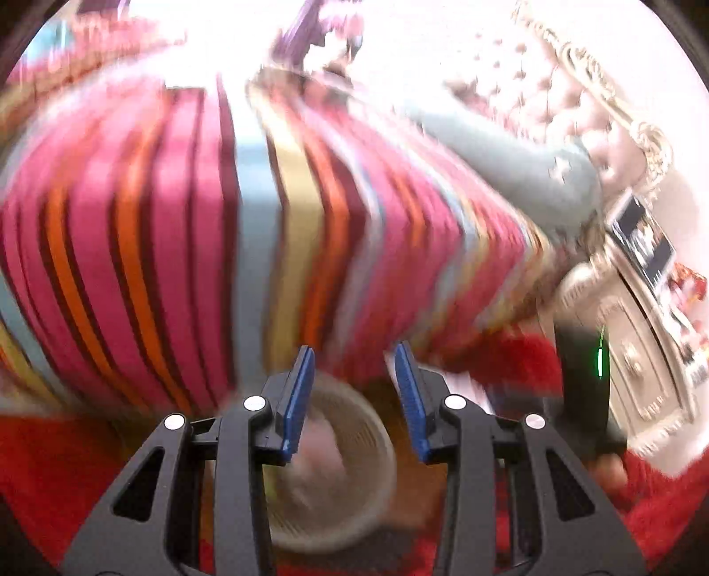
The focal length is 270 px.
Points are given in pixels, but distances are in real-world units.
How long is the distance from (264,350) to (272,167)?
0.196m

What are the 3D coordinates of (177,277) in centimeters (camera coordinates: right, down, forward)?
(-14.2, -0.9, 18.7)

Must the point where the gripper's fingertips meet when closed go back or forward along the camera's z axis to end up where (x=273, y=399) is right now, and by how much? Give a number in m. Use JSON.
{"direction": "back", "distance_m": 0.048}

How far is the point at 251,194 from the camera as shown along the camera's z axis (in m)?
0.186

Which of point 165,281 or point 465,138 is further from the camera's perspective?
point 465,138

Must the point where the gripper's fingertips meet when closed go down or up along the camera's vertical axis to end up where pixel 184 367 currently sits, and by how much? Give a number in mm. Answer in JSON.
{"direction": "down", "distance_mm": 52}

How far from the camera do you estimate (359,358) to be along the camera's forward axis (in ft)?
1.426

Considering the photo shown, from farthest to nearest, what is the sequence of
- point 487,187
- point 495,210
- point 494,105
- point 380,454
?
point 494,105, point 487,187, point 495,210, point 380,454

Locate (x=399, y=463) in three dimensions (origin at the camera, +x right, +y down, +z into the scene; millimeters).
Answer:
(105, 413, 545)

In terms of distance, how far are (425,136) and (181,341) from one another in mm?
805

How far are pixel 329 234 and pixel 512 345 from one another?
0.398m

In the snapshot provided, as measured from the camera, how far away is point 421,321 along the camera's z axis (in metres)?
0.436

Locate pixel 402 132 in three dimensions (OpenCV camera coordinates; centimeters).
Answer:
(11.1, -36.8, 55.9)

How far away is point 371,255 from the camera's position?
0.277 meters

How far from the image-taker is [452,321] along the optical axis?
20.31 inches

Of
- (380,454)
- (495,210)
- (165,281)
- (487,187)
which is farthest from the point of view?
(487,187)

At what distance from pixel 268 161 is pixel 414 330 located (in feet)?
1.138

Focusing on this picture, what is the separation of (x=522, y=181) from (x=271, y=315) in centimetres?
72.6

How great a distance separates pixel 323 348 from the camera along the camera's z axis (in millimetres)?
345

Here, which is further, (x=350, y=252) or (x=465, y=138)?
(x=465, y=138)

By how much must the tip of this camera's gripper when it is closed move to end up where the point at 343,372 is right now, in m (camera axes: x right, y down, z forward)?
(-0.019, 0.108, 0.322)

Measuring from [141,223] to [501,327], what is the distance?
0.814 m

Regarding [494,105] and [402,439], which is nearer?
[402,439]

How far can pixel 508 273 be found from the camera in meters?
0.495

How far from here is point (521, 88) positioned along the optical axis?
726 millimetres

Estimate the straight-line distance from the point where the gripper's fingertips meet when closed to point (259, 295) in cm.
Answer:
14.3

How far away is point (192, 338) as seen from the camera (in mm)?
231
